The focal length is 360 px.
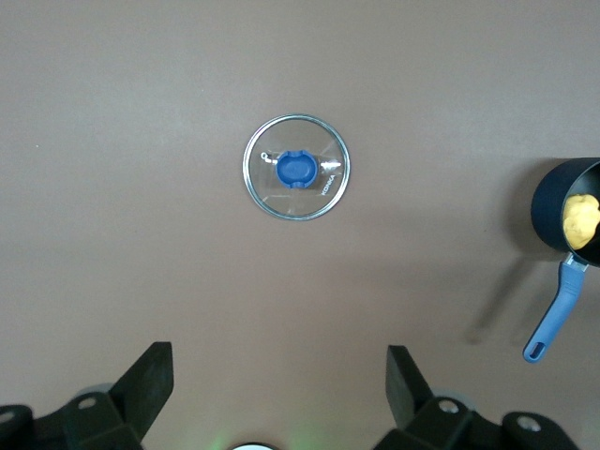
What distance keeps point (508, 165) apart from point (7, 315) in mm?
909

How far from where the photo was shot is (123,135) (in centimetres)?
58.9

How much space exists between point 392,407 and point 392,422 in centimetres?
63.6

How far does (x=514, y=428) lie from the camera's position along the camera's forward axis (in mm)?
95

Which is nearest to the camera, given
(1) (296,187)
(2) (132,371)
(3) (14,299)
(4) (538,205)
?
(2) (132,371)

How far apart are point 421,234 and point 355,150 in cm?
18.3

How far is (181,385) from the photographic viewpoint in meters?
0.67

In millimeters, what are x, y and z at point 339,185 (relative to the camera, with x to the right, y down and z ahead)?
(61, -73, 605)

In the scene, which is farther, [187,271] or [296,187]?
[187,271]

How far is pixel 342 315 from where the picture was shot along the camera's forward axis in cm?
64.7

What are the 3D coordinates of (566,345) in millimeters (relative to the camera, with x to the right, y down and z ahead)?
(483, 213, 660)

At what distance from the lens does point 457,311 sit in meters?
0.65

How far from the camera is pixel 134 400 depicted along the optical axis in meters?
0.12

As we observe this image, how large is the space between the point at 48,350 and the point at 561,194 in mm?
903

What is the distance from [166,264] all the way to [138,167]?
0.561 feet

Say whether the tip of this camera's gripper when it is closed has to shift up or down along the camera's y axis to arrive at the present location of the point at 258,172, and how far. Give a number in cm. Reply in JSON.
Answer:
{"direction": "up", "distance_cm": 15.5}

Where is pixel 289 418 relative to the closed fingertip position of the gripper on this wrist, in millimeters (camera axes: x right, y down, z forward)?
(-16, 297, 521)

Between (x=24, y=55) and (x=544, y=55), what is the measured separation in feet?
2.68

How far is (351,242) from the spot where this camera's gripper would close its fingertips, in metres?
0.47

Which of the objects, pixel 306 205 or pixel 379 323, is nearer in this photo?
pixel 306 205

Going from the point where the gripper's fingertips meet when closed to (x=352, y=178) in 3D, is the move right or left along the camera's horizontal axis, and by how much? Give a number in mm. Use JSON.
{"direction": "right", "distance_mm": 93}

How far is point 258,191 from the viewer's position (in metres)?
0.61

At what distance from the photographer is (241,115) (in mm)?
584

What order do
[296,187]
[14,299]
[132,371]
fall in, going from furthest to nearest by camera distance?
[14,299] > [296,187] > [132,371]

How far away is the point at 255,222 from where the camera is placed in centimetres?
61.7

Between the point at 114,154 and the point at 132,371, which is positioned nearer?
the point at 132,371

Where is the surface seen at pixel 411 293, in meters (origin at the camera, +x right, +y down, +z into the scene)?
(0.191, 0.114, 0.640)
